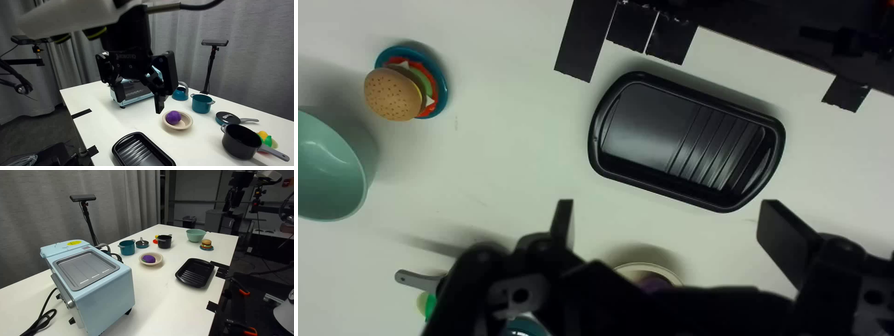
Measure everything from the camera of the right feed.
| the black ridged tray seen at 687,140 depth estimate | 48 centimetres |
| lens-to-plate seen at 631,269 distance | 57 centimetres |
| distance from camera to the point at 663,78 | 44 centimetres |
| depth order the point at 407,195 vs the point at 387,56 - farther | the point at 407,195 |
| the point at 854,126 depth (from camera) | 46 centimetres |
